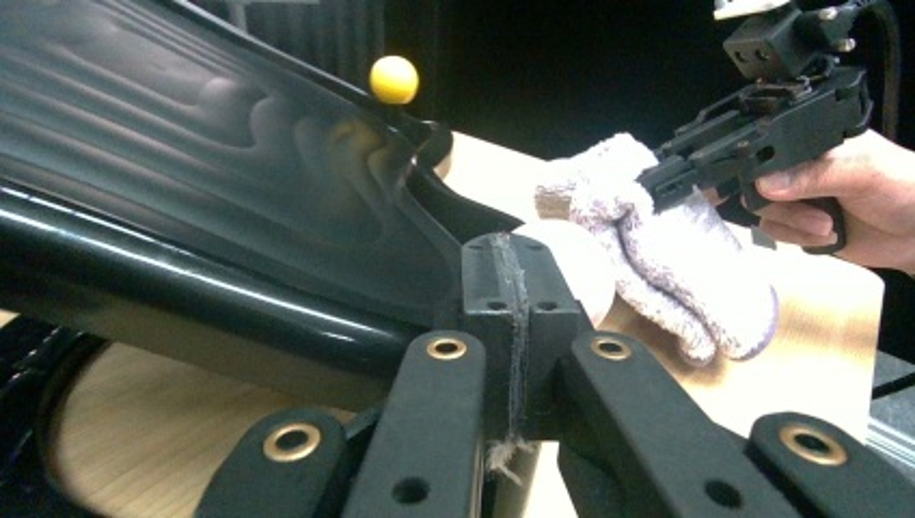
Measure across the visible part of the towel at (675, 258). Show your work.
Actual size ~ 15.3 cm
Edges: (573, 158), (764, 346)
Size in the image = sqrt((764 - 573)**2 + (346 - 158)**2) = 268 px
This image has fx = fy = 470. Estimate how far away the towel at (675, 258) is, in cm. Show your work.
Depth = focal length * actual size / size in the image = 470 * 15.3 / 268 = 26.8 cm
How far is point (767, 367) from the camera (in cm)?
29.0
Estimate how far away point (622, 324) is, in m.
0.32
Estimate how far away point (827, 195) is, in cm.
25.2
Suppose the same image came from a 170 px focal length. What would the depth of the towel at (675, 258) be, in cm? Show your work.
Depth = focal length * actual size / size in the image = 170 * 15.3 / 268 = 9.7 cm
